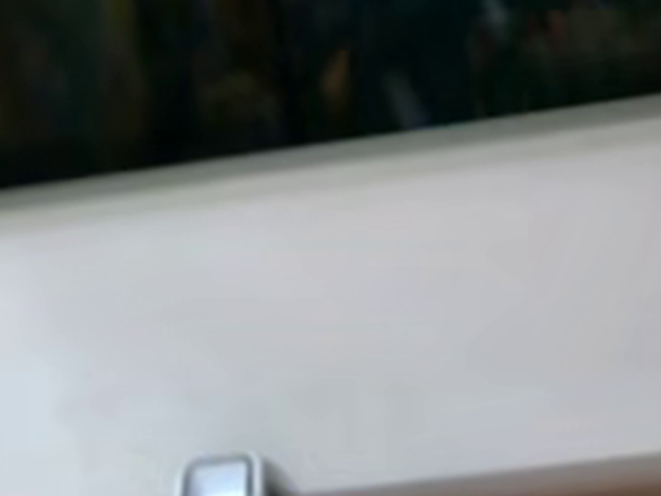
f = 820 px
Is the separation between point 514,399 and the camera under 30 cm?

No.

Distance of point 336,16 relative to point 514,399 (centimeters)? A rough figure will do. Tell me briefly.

Looks like 42 cm.

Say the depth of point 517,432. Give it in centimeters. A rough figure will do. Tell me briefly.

Looks like 85 cm.

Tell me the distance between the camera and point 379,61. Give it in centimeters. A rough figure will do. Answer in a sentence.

It's about 74 cm away.

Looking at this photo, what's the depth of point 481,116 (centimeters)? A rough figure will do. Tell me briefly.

76 cm.

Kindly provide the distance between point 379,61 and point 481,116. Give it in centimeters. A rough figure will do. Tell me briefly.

Estimated: 11 cm.

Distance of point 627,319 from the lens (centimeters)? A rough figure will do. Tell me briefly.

Approximately 79 cm.

